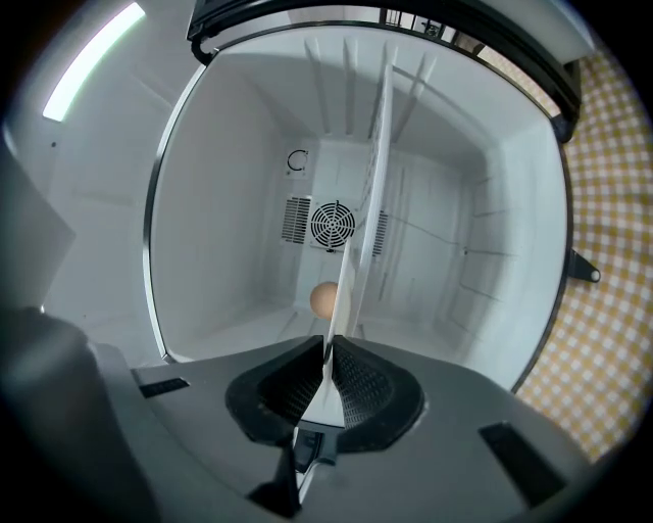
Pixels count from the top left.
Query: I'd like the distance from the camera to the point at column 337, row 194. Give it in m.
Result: Roughly 0.274 m
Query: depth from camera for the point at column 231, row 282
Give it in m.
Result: Roughly 0.217 m
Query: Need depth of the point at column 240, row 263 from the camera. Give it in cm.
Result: Roughly 23.3 cm
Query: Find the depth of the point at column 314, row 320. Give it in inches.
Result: Roughly 10.3 in
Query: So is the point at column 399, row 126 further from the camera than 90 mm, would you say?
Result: Yes
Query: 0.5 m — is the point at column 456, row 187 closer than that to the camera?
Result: Yes
